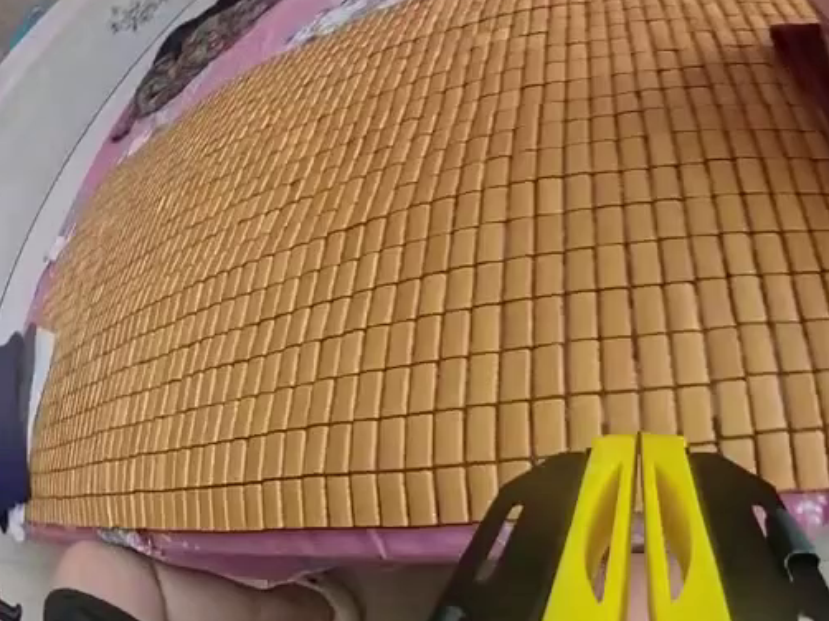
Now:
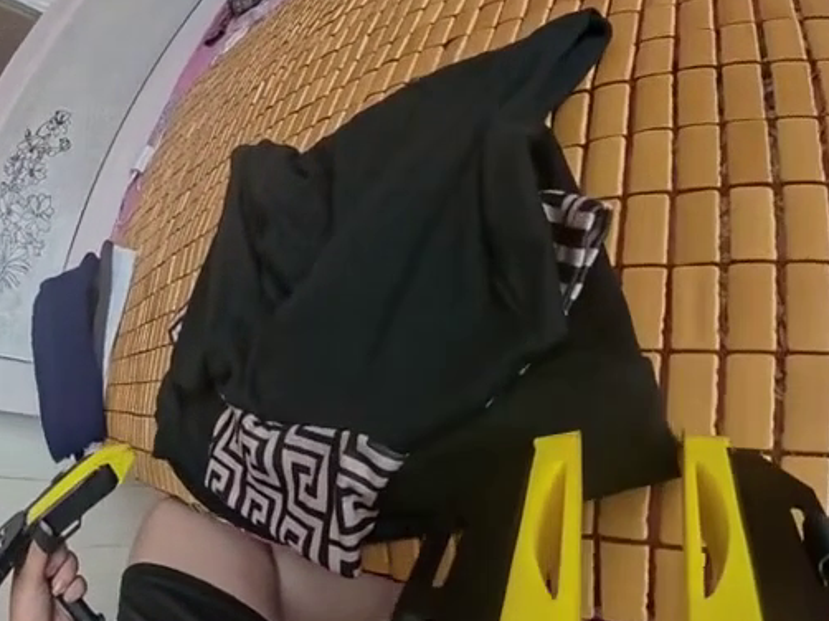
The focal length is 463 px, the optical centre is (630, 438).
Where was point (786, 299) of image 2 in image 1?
[442, 333]
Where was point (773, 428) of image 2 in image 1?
[432, 401]
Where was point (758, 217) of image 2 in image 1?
[433, 291]
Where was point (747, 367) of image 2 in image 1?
[420, 372]
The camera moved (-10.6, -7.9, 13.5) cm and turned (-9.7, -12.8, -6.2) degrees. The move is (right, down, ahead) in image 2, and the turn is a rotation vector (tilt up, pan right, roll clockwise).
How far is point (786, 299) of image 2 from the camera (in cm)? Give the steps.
In image 1: (442, 333)
Lens distortion: too large to triangulate
Estimated depth ≈ 15.9 cm
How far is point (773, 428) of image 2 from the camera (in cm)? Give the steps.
In image 1: (432, 401)
Lens distortion: too large to triangulate
Estimated depth ≈ 15.8 cm
